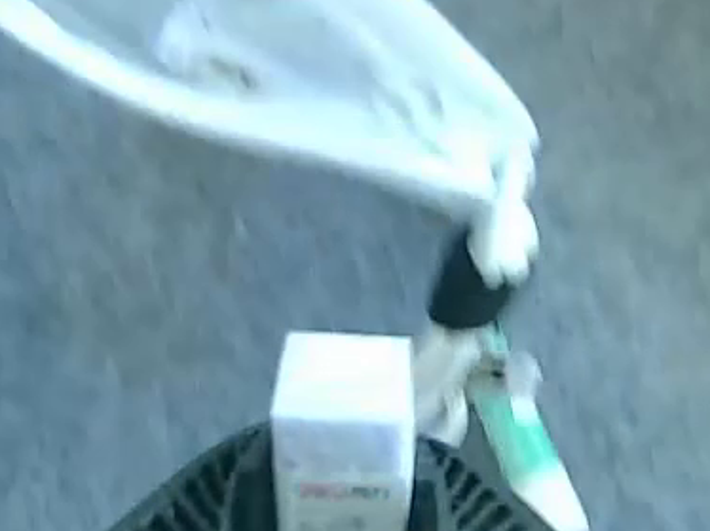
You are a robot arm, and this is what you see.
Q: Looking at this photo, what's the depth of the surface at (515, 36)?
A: 386 mm.
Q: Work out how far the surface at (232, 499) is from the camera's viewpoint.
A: 110 mm.
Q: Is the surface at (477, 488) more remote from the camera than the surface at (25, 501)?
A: Nope.
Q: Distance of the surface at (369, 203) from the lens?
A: 338 mm.
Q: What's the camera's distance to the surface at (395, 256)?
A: 328 mm.
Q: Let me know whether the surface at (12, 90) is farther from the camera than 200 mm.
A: Yep.
